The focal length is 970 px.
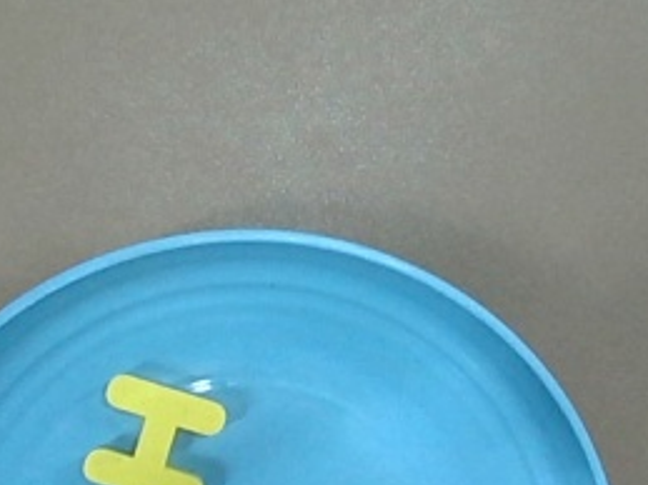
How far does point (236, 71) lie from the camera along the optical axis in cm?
26.5

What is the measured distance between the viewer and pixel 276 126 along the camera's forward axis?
266mm

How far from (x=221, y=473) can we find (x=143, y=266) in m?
0.06

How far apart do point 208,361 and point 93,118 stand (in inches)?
2.78

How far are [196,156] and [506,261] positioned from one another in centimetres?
9.0

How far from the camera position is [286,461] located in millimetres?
259

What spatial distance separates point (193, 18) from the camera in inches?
10.39

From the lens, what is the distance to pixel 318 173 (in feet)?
0.87

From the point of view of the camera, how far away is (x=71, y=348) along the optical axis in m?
0.25

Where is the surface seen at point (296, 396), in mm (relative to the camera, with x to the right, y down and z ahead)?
(-7, 42, 260)

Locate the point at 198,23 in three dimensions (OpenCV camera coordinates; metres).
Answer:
(-0.033, -0.057, 0.264)

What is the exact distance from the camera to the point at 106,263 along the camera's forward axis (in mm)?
234

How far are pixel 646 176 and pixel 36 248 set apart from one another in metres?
0.17

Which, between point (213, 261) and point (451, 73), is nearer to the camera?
point (213, 261)

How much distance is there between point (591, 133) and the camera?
10.76 inches

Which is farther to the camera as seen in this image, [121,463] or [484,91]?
[484,91]

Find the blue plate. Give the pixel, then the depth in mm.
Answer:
[421, 441], 261 mm

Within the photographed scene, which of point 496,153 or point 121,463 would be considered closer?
point 121,463
